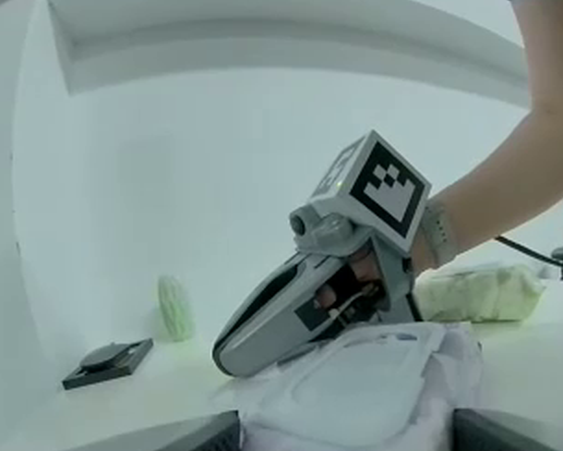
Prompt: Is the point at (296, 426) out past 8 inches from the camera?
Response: no

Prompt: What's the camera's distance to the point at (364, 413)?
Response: about 3.4 inches

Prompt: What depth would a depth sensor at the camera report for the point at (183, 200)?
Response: about 23.6 inches

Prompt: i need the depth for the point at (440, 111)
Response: about 29.8 inches

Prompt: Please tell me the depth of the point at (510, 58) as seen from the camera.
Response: about 30.5 inches

